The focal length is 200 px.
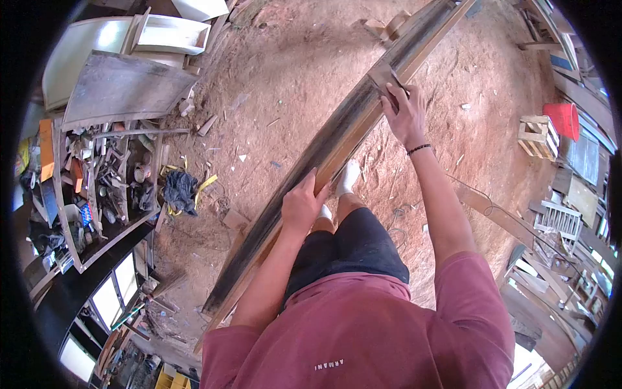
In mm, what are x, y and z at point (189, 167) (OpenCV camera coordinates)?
(-938, -239, 1207)

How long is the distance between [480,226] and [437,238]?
5.567 ft

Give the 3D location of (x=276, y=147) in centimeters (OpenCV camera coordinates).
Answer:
(-27.1, -33.5, 121.5)

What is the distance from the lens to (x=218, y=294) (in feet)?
2.177

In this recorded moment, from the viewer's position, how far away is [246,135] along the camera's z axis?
1.166 meters

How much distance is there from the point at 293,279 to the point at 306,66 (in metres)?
1.174

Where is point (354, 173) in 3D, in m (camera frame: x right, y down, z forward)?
(0.221, -0.169, 1.237)

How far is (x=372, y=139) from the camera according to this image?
1.215m

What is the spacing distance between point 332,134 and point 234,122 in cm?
89.4

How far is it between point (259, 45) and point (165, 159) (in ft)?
3.390

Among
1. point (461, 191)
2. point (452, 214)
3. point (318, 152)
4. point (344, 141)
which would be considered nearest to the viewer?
point (452, 214)

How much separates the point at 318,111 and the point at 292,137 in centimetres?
22.8

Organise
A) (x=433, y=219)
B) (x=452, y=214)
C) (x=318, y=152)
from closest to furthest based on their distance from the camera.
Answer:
1. (x=452, y=214)
2. (x=433, y=219)
3. (x=318, y=152)

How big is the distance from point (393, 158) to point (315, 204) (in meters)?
0.988

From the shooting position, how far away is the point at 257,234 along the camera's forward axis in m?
0.589

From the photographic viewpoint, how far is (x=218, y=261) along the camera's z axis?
1.470 metres

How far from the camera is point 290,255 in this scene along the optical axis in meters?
0.434

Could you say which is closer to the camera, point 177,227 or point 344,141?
point 344,141

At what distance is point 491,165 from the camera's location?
125.7 cm

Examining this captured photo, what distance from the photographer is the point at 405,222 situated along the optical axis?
1.386 m

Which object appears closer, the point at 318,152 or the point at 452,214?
the point at 452,214

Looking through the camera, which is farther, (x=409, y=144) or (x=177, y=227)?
(x=177, y=227)

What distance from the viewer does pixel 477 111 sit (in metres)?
1.119
